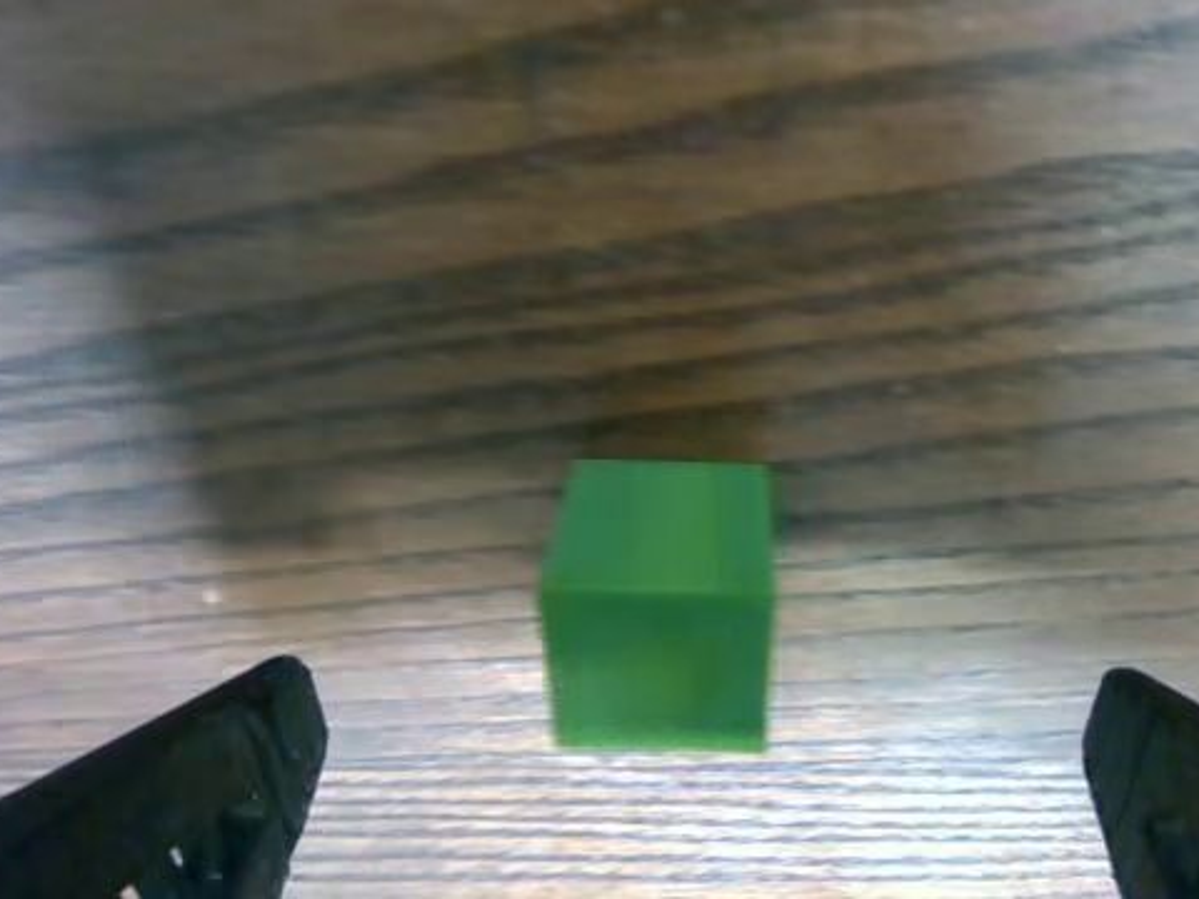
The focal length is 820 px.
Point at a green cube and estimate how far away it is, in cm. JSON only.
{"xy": [660, 603], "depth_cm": 8.8}
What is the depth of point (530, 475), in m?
0.111
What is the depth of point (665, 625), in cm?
8.9
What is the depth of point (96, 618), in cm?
12.7
